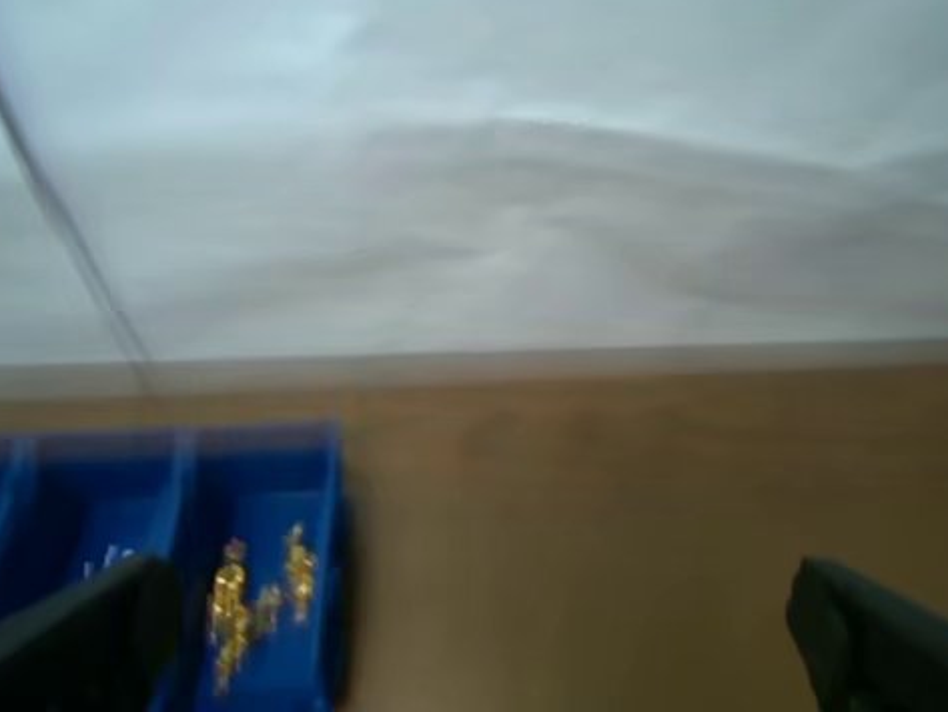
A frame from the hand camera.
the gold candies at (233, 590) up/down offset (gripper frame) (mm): 258 down
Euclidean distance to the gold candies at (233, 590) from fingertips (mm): 382
